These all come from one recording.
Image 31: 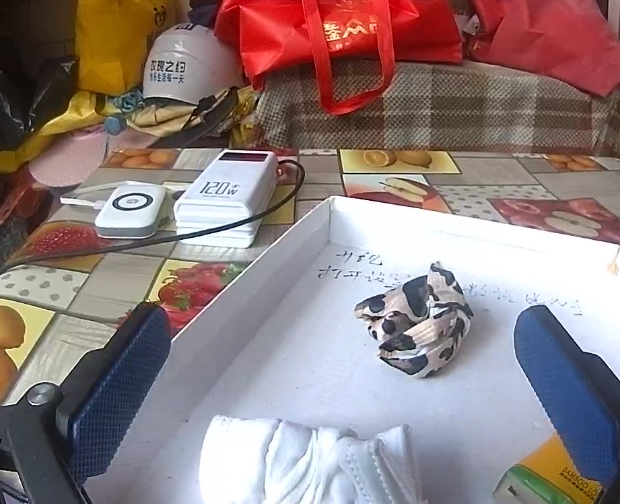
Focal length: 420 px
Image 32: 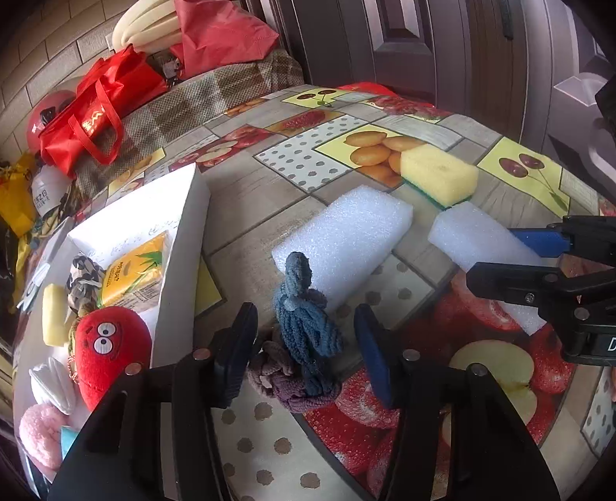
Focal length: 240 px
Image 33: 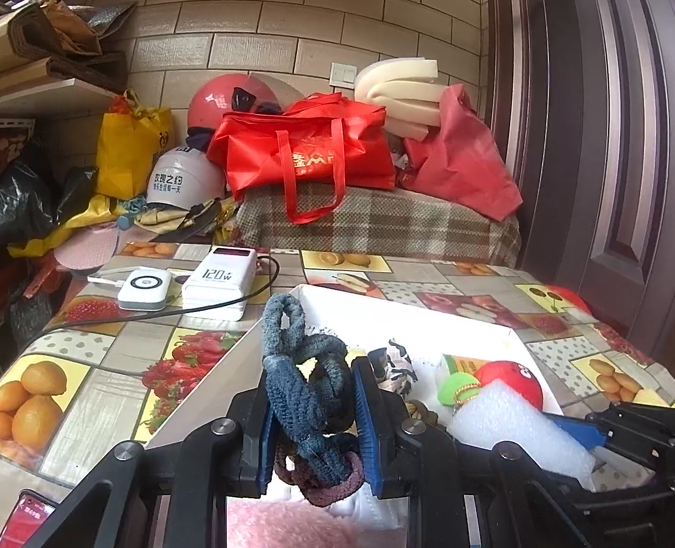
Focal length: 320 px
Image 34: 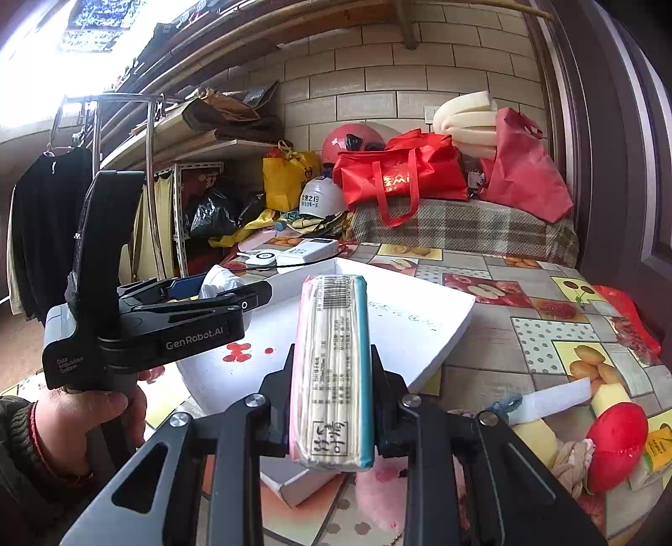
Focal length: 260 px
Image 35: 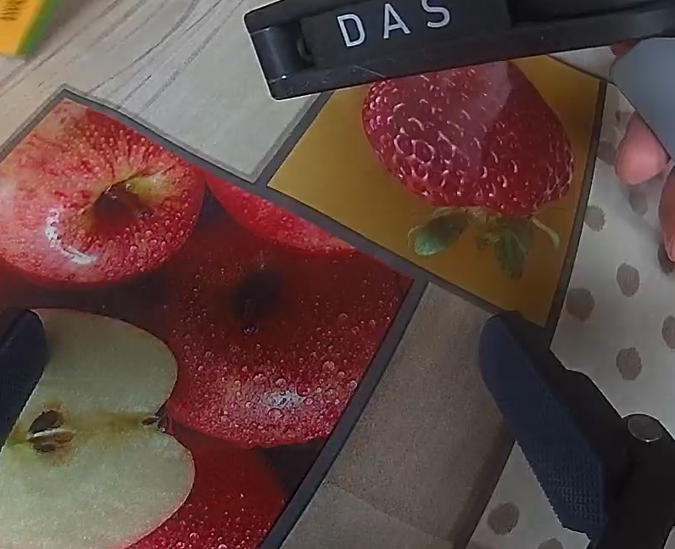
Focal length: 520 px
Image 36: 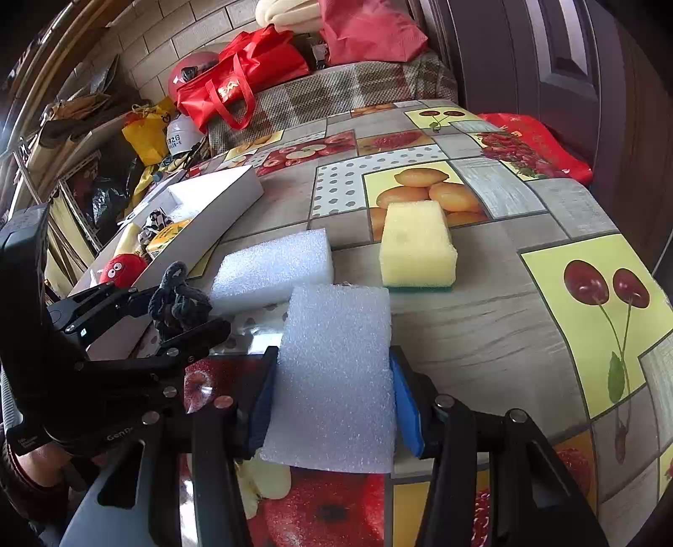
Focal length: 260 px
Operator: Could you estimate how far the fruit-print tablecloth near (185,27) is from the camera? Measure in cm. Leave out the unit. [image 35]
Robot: 15.2
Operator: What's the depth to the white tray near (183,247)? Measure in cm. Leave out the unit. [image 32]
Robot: 14.7
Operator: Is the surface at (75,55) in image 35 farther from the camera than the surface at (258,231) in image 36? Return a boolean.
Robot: false
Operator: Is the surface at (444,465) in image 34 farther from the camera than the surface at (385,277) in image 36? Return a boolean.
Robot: false
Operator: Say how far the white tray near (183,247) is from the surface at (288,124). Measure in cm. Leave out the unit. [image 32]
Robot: 27.7
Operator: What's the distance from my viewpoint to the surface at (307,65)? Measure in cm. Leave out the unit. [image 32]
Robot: 58.5
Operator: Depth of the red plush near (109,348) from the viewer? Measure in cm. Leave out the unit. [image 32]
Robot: 6.9
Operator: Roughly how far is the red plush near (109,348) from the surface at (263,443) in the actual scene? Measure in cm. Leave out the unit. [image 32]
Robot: 8.4
